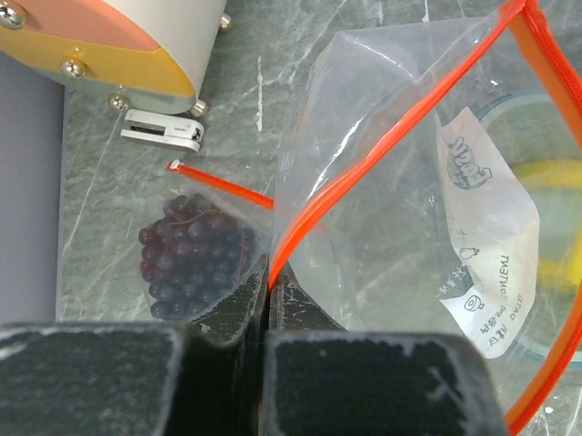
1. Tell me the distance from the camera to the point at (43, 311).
Roughly 18.8 inches.
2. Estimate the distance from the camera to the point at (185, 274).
Roughly 15.3 inches.
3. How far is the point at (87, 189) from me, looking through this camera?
Roughly 19.1 inches.
